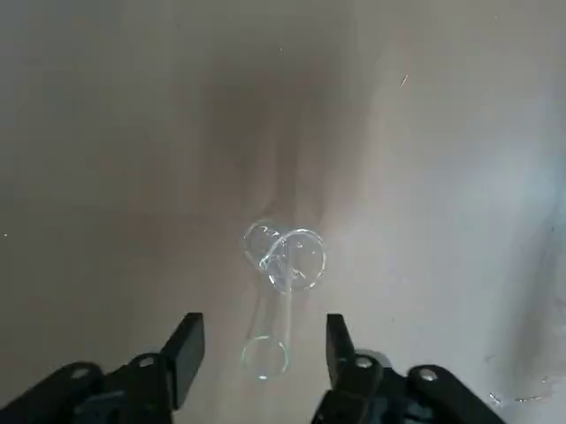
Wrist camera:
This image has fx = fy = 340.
what depth is the spot at pixel (553,114) at 43.3 cm
Checking: how far is the spot at pixel (447,195) from my camera right now? 38.2 cm
Which is the more distant of the spot at pixel (537,310) and the spot at pixel (265,373)? the spot at pixel (537,310)
How much distance separates the camera from the spot at pixel (177,212)? 25.9 cm
What's the distance from my viewpoint to the spot at pixel (348,199)? 32.4 cm
Quick one: depth of the spot at pixel (15,202)? 21.3 cm
